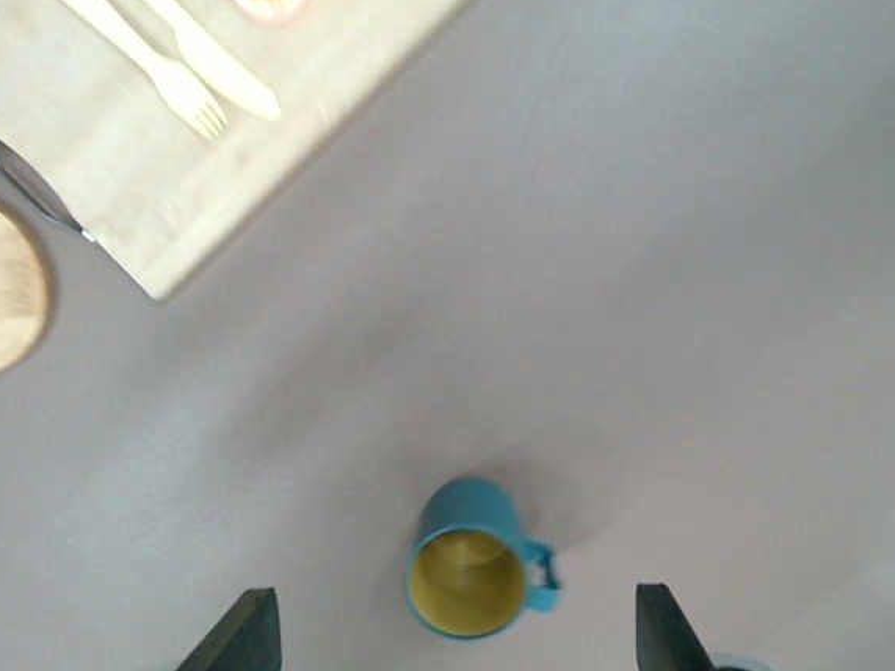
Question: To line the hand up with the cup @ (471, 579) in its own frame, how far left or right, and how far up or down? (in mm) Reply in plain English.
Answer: In the gripper frame, pointing the fingers straight at the cup @ (471, 579) calls for a shift of 6 mm to the left and 122 mm down.

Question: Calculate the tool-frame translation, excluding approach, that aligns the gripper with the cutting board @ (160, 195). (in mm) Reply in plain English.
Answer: Aligning the claw with the cutting board @ (160, 195) in the tool frame takes 221 mm to the left and 153 mm up.

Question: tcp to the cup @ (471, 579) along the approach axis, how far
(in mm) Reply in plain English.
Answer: The approach depth from the fingertips to the cup @ (471, 579) is about 266 mm.

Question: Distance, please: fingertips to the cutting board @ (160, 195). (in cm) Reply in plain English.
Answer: The gap between the jaw tips and the cutting board @ (160, 195) is about 38.5 cm.

